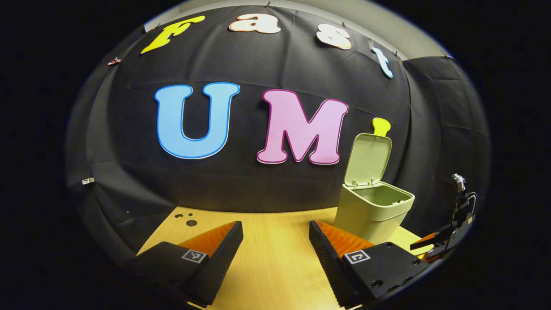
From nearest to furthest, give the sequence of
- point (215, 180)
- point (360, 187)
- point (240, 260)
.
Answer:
point (240, 260), point (360, 187), point (215, 180)

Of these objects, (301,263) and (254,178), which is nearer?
(301,263)

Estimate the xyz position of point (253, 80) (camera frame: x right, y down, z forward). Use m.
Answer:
(-0.076, -0.294, 0.432)

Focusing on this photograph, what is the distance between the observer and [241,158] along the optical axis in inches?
20.27

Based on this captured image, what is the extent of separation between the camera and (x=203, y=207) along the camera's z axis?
1.858 feet

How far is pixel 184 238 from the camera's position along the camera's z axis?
37.1cm

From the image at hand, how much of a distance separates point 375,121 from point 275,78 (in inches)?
21.32

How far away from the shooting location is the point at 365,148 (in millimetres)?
410

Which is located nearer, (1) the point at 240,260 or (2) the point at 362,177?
(1) the point at 240,260

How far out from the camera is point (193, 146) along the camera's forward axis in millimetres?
441

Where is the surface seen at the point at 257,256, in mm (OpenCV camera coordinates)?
(-61, 378, 358)

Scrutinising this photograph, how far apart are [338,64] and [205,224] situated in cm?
99.6

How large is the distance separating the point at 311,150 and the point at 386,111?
0.580m

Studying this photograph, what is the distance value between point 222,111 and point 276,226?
556 mm

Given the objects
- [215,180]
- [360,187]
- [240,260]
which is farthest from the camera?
[215,180]

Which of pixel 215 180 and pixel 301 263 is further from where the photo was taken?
pixel 215 180

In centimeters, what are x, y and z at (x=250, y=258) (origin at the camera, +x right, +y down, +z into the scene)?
(-8.0, 37.9, 34.3)

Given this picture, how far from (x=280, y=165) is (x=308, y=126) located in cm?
20.7

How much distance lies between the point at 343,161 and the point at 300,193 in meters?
0.261

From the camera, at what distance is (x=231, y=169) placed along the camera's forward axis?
52.0 cm

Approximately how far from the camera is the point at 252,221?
0.573 meters

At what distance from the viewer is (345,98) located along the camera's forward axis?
0.539 metres

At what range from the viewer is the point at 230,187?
21.60 inches
